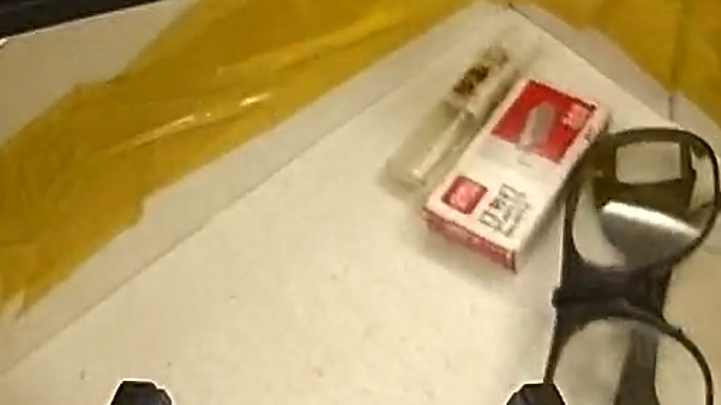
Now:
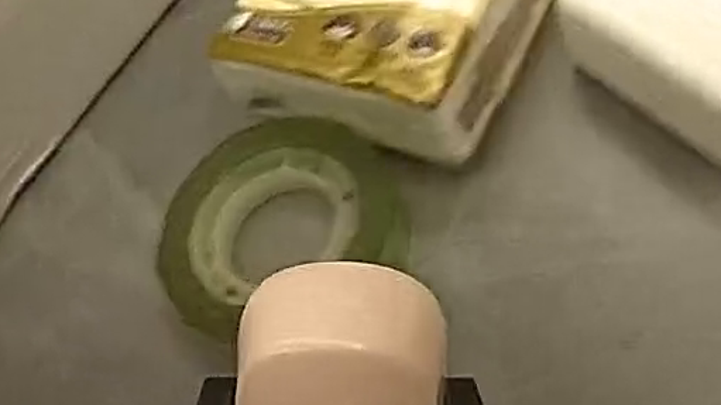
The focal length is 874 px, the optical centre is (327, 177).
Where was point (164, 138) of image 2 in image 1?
out of view
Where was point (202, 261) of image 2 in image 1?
out of view
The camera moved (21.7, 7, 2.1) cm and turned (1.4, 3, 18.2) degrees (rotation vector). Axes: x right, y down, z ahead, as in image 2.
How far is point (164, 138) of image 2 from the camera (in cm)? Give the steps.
Same point in image 1: out of view, so can't triangulate
Estimated depth ≈ 20.0 cm
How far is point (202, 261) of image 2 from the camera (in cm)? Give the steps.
Same point in image 1: out of view, so can't triangulate
Estimated depth ≈ 16.8 cm
